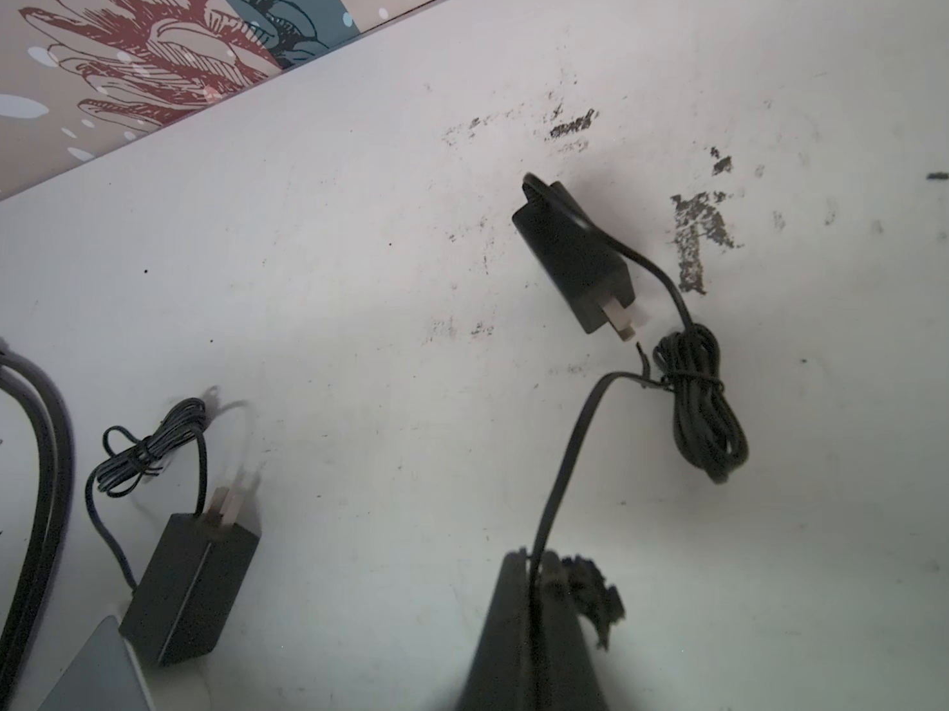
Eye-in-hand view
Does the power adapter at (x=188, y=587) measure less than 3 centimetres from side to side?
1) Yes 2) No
2
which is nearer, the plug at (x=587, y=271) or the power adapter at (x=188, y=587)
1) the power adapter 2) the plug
2
